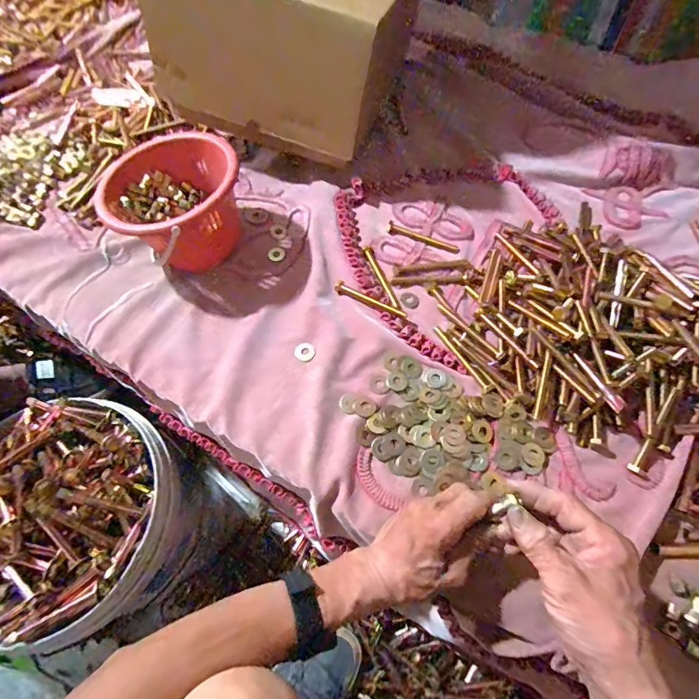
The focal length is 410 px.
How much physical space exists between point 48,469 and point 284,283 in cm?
38.4

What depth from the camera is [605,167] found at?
0.615 meters

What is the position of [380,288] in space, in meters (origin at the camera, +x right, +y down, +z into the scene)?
(0.041, -0.081, 0.543)

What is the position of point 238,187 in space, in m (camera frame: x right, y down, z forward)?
(-0.171, -0.250, 0.637)

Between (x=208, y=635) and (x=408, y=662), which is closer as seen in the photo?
(x=208, y=635)

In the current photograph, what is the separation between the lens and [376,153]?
0.620 meters

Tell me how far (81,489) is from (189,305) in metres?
0.271

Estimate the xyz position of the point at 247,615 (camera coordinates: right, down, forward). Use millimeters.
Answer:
(-80, 208, 322)

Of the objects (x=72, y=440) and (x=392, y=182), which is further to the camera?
(x=392, y=182)

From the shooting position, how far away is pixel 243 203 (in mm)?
626

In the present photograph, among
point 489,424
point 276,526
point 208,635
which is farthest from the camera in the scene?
point 276,526

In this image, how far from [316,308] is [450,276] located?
7.37 inches

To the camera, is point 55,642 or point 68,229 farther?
point 68,229

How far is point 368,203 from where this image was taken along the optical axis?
0.626 m

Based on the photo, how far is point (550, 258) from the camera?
0.560m

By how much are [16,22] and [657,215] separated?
135.3cm

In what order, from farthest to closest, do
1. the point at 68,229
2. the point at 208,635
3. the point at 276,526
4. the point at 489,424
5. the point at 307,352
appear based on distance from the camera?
the point at 276,526 > the point at 68,229 > the point at 307,352 > the point at 489,424 > the point at 208,635

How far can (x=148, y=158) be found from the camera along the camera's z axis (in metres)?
0.560

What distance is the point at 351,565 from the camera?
0.385 m

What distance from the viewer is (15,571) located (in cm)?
50.1

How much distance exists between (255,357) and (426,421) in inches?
8.72

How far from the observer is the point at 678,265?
564 mm

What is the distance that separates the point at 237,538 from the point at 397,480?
524mm
